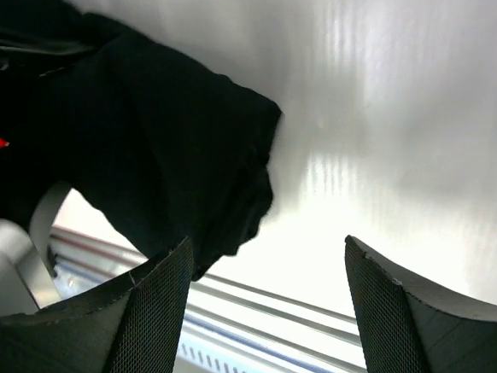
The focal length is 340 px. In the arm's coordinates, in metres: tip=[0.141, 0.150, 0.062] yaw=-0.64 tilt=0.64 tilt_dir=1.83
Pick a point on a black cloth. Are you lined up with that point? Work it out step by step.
Black cloth: pixel (158, 138)
Where the gripper would land if it went straight down: (317, 193)
Error right in the image ≈ -0.076 m
Error up in the image ≈ 0.033 m
Image right, in the arm's axes = (cos(yaw), sin(yaw)) = (cos(-0.64), sin(-0.64)) = (0.802, -0.597)
Image up, in the arm's axes = (-sin(yaw), cos(yaw)) = (0.597, 0.802)
Move = error right * image right + error up * image up = -0.076 * (0.802, -0.597) + 0.033 * (0.597, 0.802) = (-0.041, 0.072) m
New position = tip + move = (0.141, 0.150) + (-0.041, 0.072) = (0.100, 0.222) m
Distance to move = sqrt((-0.041)^2 + 0.072^2) = 0.083 m
Lined up (within 0.02 m)? 0.083 >= 0.02, so no
